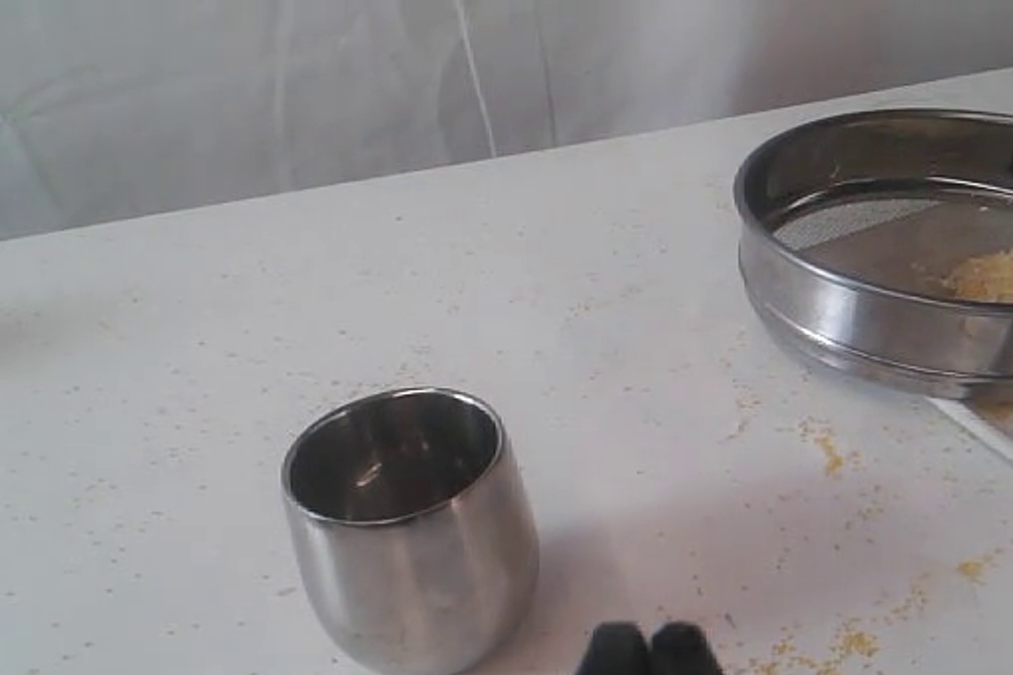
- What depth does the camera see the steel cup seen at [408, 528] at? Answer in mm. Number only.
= 263
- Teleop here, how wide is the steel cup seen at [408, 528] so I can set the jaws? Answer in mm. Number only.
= 68
